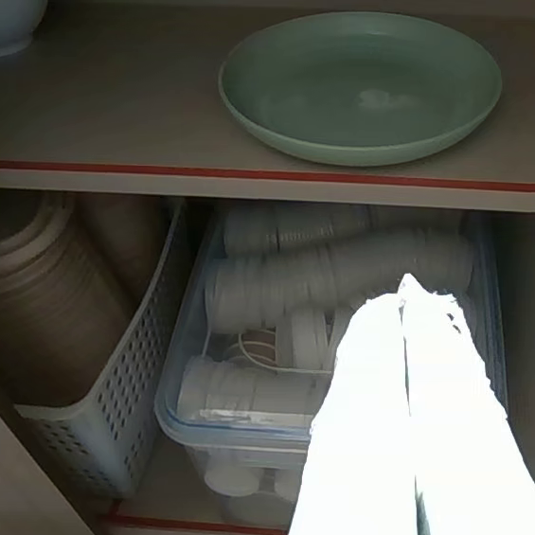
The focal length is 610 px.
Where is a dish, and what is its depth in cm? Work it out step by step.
Position in the image: (361, 85)
Edge pixels: (219, 85), (500, 93)
Size in the image = √((500 − 219)² + (93 − 85)²) = 281 px
Physical size ≈ 19.8 cm
Depth = focal length × physical size ÷ size in the image = 610 × 19.8 ÷ 281 = 43.0 cm
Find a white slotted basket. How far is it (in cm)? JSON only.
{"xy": [109, 397], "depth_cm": 59.7}
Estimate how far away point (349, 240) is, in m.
0.665
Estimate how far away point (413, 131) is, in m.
0.427
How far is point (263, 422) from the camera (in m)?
0.508
